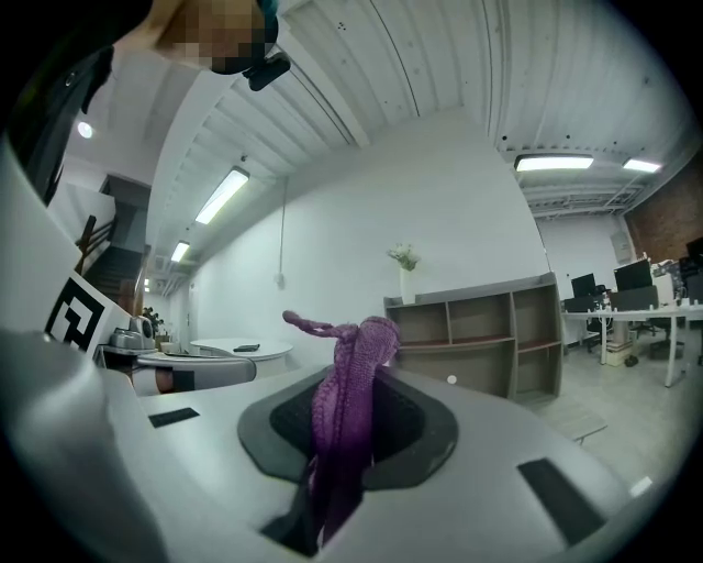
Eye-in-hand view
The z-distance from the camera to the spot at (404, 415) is 6.5 centimeters.
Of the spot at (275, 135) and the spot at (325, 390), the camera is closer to the spot at (325, 390).
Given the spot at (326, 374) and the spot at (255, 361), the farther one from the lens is the spot at (255, 361).
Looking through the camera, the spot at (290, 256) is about 142.4 centimeters away.
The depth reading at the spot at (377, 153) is 117.9 centimeters.
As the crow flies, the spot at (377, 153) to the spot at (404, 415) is 159.7 centimeters.
